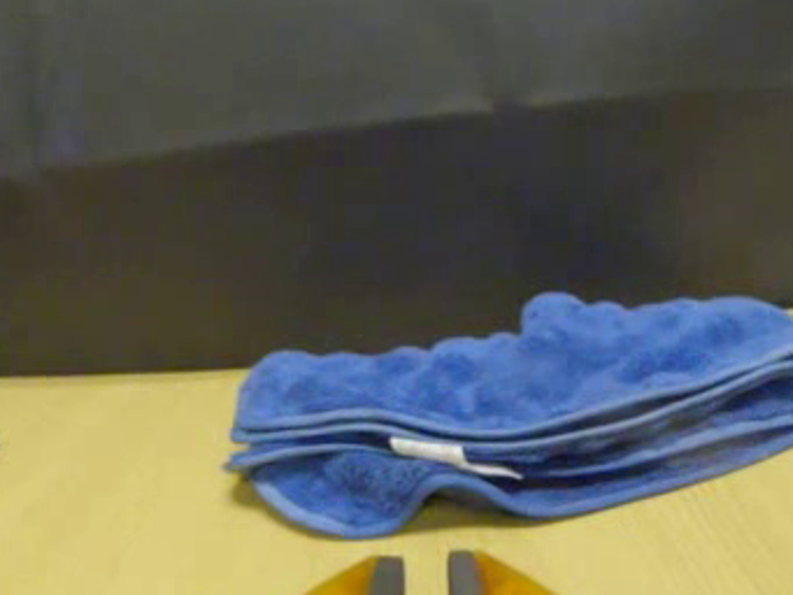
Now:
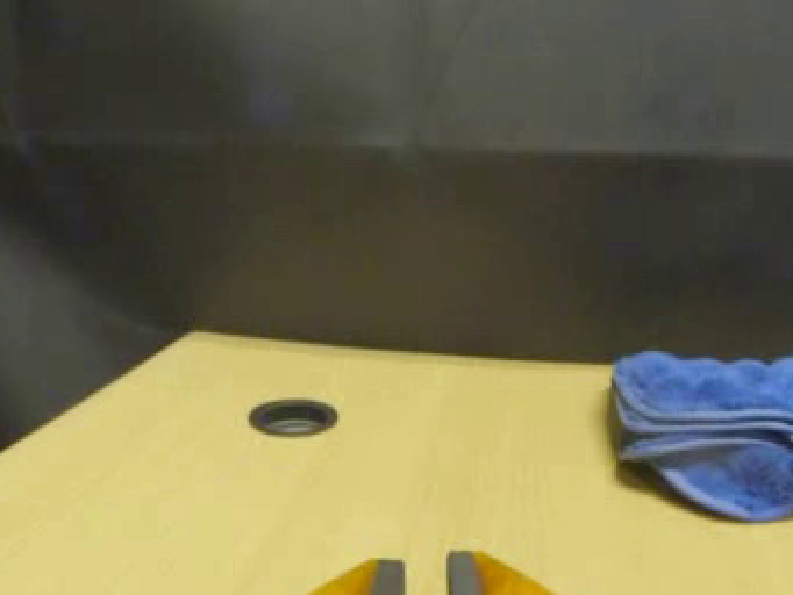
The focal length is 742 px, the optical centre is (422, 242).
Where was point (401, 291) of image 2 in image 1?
[73, 315]
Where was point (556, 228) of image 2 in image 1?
[196, 231]
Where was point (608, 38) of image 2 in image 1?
[210, 24]
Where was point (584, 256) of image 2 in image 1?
[232, 256]
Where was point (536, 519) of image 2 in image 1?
[124, 545]
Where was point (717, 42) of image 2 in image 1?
[328, 7]
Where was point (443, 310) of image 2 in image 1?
[116, 329]
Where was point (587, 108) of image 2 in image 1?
[198, 101]
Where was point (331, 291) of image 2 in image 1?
[13, 323]
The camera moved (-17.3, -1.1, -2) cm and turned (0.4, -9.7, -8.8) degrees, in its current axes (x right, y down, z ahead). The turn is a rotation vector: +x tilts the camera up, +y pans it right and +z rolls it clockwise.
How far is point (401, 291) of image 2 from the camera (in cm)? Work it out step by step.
Same point in image 1: (73, 315)
Lens distortion: too large to triangulate
Depth: about 60.5 cm
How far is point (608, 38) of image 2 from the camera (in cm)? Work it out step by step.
Same point in image 1: (210, 24)
Lens distortion: too large to triangulate
Depth: about 51.7 cm
